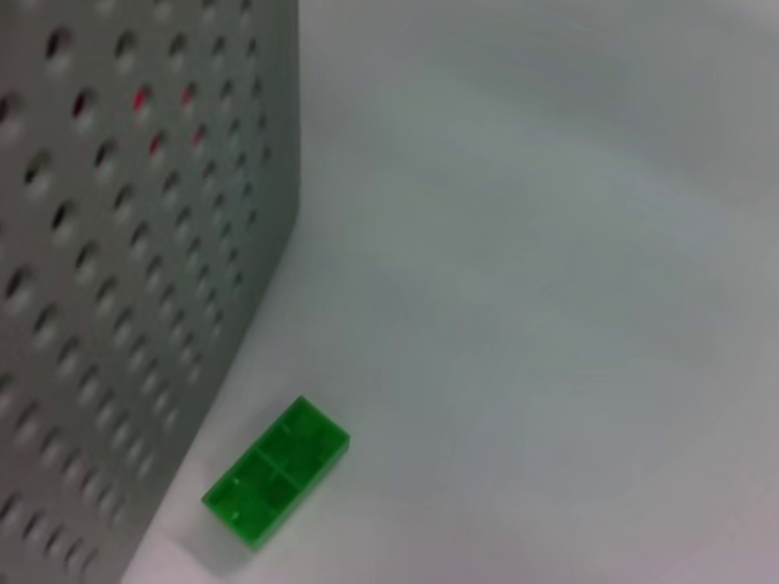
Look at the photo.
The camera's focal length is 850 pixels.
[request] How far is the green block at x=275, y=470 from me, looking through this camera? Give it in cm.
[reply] about 19.2 cm
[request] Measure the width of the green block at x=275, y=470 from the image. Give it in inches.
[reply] about 0.7 in
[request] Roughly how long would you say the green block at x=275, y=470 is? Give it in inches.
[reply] about 1.2 in
